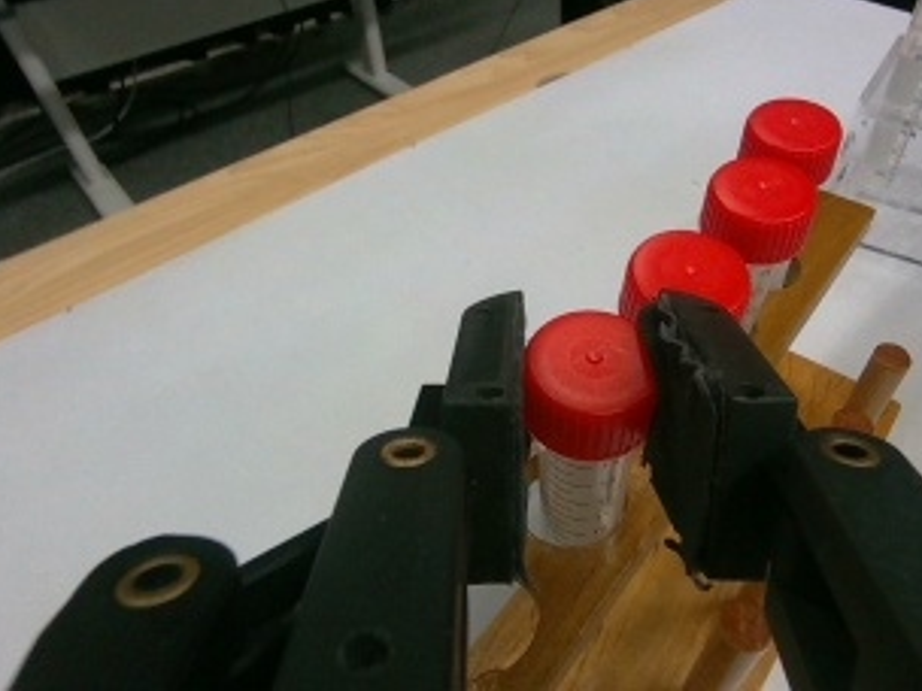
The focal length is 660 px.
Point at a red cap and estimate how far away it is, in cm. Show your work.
Location: (586, 380)
Edge pixels: (589, 313), (589, 459)
Span in pixels = 459 - 313 = 146 px
True span ~ 2.0 cm
Distance = focal length * true span / span in pixels = 660 * 2.0 / 146 = 9.0 cm
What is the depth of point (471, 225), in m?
0.339
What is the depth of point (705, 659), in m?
0.134
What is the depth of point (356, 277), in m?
0.313
